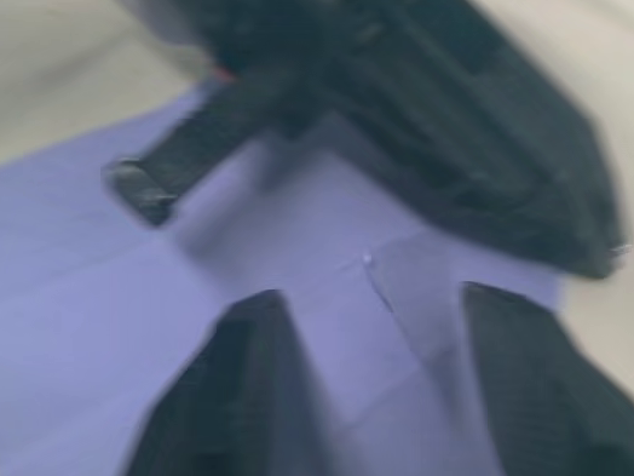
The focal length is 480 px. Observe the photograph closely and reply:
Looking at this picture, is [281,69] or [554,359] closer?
[554,359]

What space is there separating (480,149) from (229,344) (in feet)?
0.189

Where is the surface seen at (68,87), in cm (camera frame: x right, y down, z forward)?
(-7.1, -4.3, 13.8)

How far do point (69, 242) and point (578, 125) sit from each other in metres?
0.115

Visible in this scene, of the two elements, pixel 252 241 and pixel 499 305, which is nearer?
pixel 499 305

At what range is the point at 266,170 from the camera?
0.122 m

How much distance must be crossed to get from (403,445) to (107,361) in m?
0.063

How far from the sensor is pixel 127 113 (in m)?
0.132

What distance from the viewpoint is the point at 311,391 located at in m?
0.094

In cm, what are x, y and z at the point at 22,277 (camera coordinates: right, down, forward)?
(-6.6, 0.9, 10.8)

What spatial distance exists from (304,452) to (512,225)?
0.062 metres

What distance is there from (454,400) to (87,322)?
79mm

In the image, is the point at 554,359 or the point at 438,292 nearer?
the point at 554,359

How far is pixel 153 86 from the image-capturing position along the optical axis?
136mm

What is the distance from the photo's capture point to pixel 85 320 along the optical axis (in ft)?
0.339

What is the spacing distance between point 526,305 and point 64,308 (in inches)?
3.71

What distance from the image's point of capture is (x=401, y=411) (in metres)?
0.092

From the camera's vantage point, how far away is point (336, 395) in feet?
0.308

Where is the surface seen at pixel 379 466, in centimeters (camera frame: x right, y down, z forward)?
(1.2, 4.3, 8.7)

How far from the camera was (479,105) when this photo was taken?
87 mm

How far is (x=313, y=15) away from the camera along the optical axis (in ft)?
0.290
